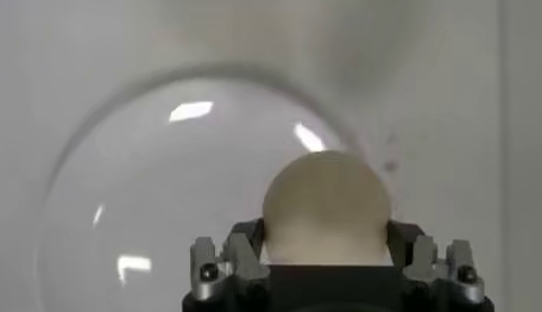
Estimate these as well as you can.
Query: quick check: the point at (472, 191) or the point at (121, 157) closer to cam?
Result: The point at (121, 157).
Query: Does the point at (149, 232) sit beyond the 60 cm mark from the camera? (Y/N)
Result: N.
Query: Distance of the point at (227, 155) from the lens? Answer in cm.
Result: Approx. 40.5 cm.
Query: What distance is the point at (437, 92) from the camera at? Answer in cm.
Result: Approx. 44.6 cm.
